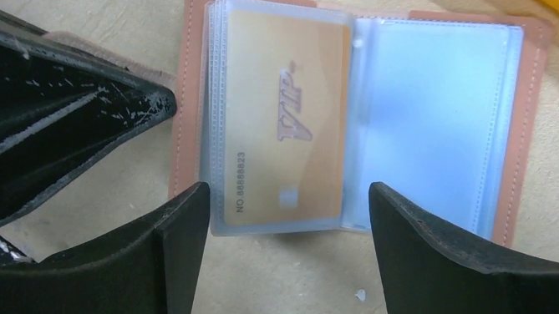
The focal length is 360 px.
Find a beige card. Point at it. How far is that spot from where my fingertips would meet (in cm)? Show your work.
Where the fingertips would meet: at (289, 190), depth ~ 15.0 cm
Beige card: at (287, 51), depth ~ 14.6 cm
Forward = object depth - fingertip depth = 14.6 - 15.0 = -0.4 cm
Right of the fingertips ~ -0.1 cm
Down from the fingertips ~ -5.6 cm
Total distance = sqrt(forward**2 + right**2 + down**2) = sqrt((-0.4)**2 + (-0.1)**2 + (-5.6)**2) = 5.6 cm
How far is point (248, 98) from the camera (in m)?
0.14
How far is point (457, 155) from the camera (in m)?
0.16
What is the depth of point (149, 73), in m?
0.18
